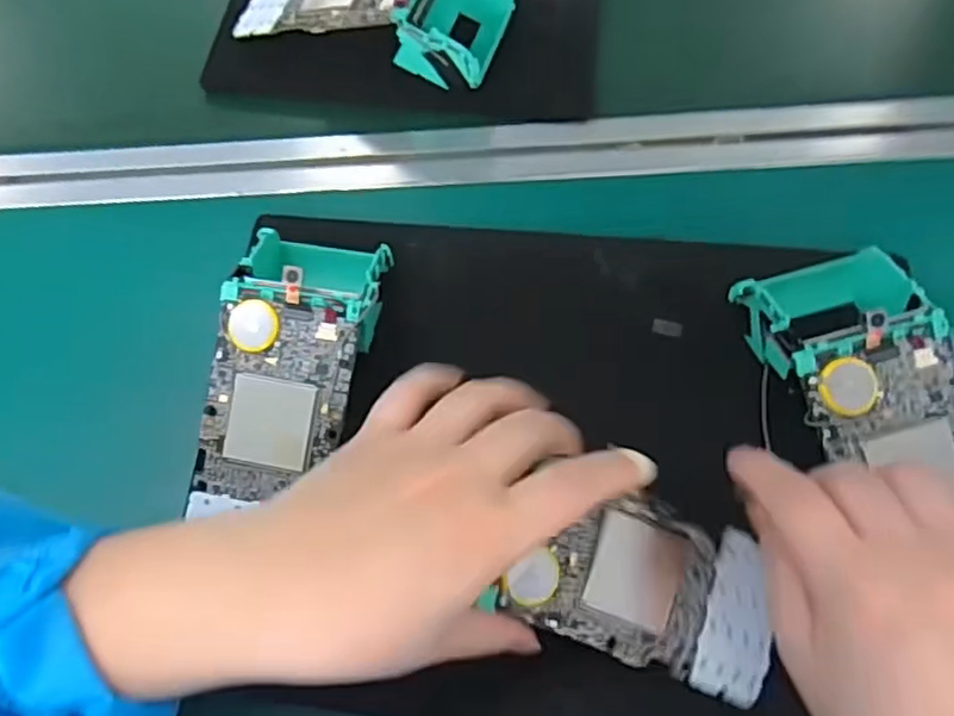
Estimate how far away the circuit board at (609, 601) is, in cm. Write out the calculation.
Opposite edges: (492, 585), (763, 687)
Real span ≈ 12.0 cm
Span in the image = sqrt((763 - 492)^2 + (687 - 585)^2) = 290 px
Focal length ≈ 720 px
Distance from the camera = focal length * real span / span in the image = 720 * 12.0 / 290 = 29.8 cm
